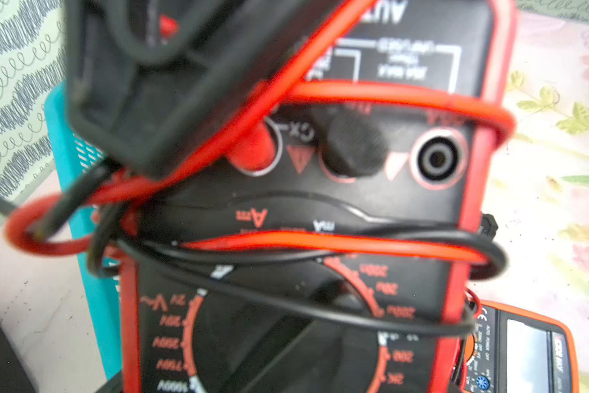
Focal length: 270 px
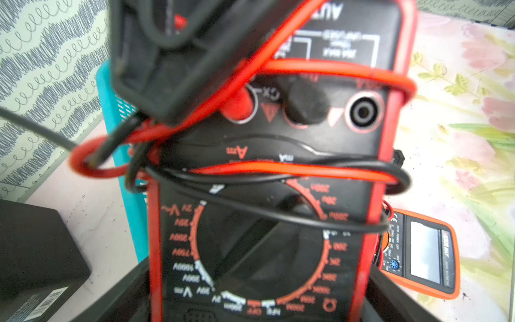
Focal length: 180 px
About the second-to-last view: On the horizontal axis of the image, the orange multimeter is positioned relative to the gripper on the right.
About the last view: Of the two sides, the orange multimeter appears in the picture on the right.
